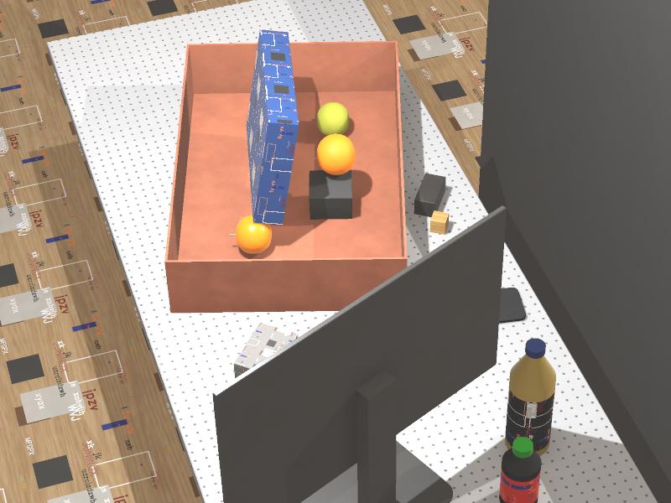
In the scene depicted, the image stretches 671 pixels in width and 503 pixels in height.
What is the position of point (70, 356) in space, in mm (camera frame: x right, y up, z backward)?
(-597, -237, -3894)

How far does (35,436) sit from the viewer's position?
372.4cm

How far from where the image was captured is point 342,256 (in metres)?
3.016

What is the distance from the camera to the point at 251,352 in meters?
2.622

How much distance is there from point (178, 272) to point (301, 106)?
59.1 cm

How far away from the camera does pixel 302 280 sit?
2875 millimetres

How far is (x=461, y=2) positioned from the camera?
15.952 ft

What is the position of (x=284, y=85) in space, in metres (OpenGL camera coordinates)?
(-0.087, 0.286, -2.964)

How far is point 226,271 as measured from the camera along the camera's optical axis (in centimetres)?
286.0

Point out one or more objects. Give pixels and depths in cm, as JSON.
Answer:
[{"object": "bottle", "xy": [520, 473], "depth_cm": 254.5}]

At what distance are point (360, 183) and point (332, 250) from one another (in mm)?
185

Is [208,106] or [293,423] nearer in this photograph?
[293,423]

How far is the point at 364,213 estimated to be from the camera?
3098 millimetres

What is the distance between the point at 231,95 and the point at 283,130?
50.5 cm

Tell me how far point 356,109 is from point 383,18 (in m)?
1.546

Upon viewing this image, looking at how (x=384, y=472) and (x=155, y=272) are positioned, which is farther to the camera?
(x=155, y=272)

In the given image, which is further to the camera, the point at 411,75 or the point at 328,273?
the point at 411,75

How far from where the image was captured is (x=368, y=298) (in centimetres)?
231.9
